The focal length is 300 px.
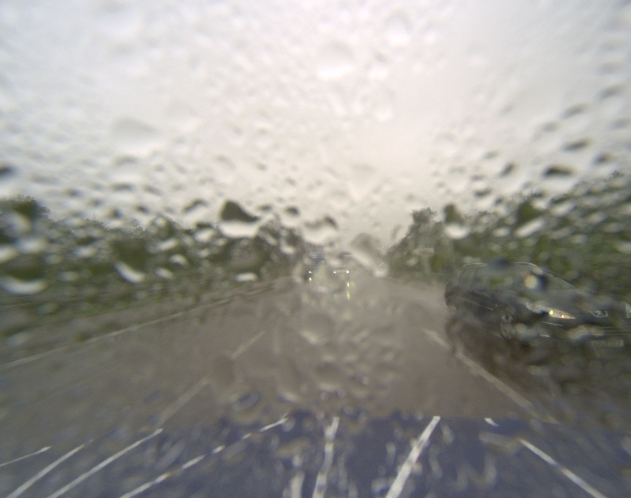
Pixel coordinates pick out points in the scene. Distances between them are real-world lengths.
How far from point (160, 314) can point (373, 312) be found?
8389 mm

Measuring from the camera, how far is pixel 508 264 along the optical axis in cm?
1258

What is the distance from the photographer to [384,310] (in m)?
10.3

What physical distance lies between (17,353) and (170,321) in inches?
139

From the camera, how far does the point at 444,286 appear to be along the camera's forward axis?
8099 mm

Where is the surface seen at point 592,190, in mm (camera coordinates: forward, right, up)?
(32664, 32483, 6738)

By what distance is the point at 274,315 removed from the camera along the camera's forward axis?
33.7 ft

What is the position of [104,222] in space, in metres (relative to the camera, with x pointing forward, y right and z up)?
(82.27, -54.30, 6.41)

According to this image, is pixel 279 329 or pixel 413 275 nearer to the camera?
pixel 279 329

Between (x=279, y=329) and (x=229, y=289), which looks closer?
(x=279, y=329)

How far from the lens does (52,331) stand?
9.42m

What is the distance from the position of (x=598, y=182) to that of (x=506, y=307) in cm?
4391

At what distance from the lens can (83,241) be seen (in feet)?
255

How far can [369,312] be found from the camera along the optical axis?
998 cm

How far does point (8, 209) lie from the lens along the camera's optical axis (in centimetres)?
8648

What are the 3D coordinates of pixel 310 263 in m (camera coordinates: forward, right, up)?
(47.32, -0.54, -2.45)

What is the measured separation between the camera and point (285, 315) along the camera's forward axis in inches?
386

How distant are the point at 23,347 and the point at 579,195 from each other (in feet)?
155

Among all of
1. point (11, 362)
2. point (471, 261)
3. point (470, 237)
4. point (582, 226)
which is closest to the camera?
point (11, 362)

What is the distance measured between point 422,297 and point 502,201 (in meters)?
49.8

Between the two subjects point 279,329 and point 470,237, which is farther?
point 470,237

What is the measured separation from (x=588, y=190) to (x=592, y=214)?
315cm

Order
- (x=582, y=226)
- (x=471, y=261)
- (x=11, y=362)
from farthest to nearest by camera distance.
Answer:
(x=582, y=226), (x=471, y=261), (x=11, y=362)
